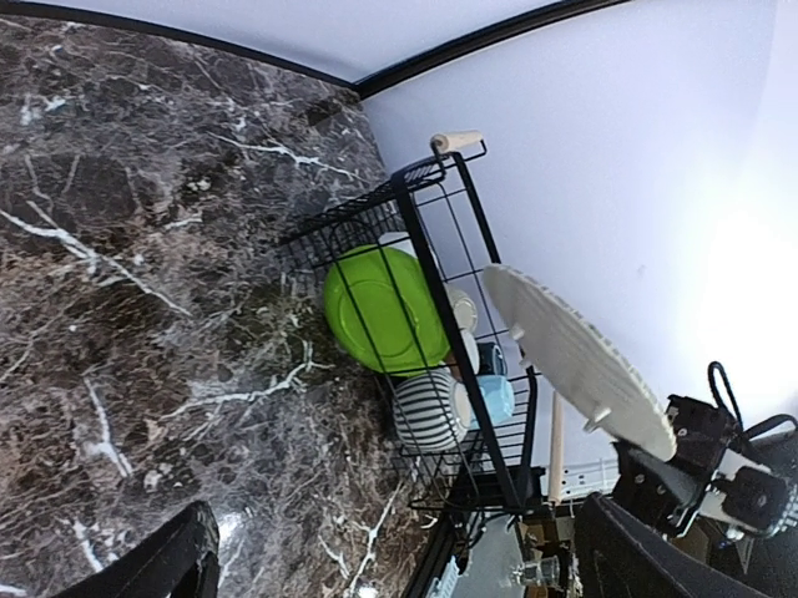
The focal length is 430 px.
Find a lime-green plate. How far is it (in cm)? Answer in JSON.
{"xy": [362, 267], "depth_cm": 41.6}
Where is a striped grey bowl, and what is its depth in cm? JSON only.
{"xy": [430, 405], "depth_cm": 47.3}
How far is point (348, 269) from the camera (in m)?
0.423
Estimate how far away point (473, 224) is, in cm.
77.2
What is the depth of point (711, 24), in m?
0.512
